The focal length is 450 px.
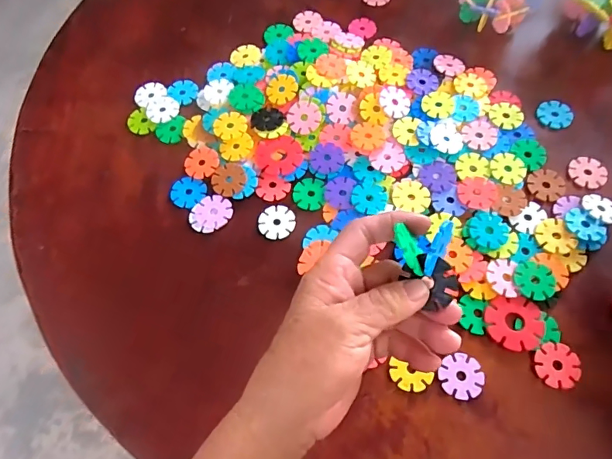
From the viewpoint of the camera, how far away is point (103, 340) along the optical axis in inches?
14.03

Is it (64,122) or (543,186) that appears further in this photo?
(64,122)

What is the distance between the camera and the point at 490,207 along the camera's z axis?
37.9 centimetres

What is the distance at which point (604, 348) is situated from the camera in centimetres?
33.2

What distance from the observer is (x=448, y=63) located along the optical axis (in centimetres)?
45.1

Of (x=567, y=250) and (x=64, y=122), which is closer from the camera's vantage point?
(x=567, y=250)

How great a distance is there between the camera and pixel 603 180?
38.9 cm

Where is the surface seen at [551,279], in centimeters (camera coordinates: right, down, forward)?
(19.2, 3.9, 34.9)

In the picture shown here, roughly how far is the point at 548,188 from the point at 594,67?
0.16m

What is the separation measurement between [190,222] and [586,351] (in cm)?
32.7

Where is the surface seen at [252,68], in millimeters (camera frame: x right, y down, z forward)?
(-55, -166, 461)

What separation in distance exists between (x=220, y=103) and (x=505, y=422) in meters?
0.36

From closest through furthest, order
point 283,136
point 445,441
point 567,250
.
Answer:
point 445,441, point 567,250, point 283,136

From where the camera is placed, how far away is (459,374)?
1.073 feet

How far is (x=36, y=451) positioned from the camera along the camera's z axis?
0.79 m

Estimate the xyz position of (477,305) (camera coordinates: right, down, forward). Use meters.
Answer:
(0.134, 0.059, 0.349)

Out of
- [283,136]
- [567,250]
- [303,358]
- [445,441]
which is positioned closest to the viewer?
[303,358]

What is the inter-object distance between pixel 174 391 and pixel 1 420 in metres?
0.71

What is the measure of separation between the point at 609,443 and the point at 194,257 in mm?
337

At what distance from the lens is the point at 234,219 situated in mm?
392

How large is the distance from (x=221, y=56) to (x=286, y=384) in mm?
370

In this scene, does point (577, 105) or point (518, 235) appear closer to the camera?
point (518, 235)

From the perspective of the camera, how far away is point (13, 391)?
846 millimetres
